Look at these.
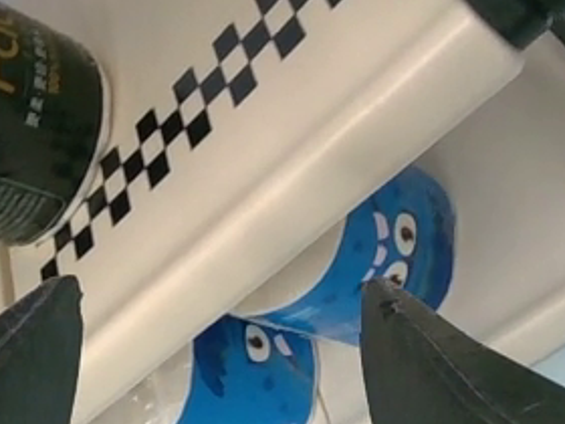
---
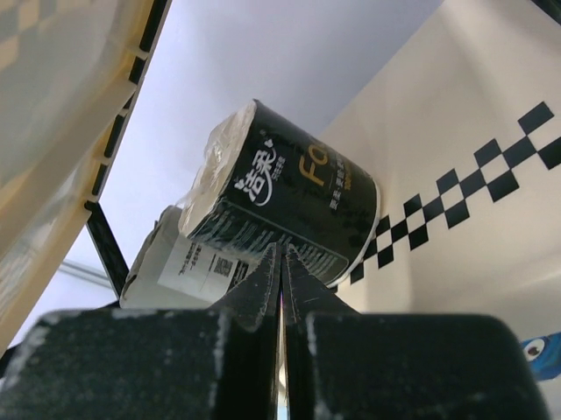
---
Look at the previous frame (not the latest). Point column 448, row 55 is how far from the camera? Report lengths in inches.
9.1 in

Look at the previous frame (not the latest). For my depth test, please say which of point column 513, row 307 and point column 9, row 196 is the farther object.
point column 513, row 307

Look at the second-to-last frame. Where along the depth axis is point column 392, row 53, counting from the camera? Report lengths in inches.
9.2 in

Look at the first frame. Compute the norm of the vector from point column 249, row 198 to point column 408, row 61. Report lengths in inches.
2.7 in

